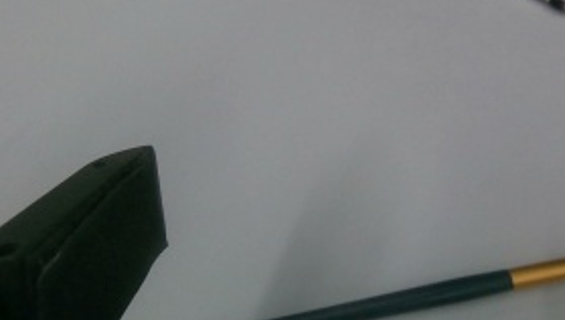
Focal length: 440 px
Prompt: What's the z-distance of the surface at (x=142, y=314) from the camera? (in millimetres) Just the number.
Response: 161

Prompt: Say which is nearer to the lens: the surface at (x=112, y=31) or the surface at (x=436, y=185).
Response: surface at (x=436, y=185)

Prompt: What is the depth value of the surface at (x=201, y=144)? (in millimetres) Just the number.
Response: 196

